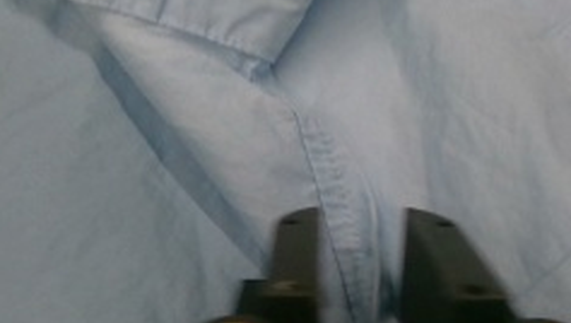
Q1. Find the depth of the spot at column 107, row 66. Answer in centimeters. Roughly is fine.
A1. About 14 cm

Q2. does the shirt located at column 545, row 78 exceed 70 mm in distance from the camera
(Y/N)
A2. Y

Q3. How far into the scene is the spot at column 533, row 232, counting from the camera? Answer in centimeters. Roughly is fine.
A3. About 10 cm

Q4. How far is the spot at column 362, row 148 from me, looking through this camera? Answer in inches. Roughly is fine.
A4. About 4 in

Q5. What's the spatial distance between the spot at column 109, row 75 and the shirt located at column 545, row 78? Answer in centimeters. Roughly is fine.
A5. About 11 cm

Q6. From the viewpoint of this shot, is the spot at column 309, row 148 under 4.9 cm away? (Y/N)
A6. N

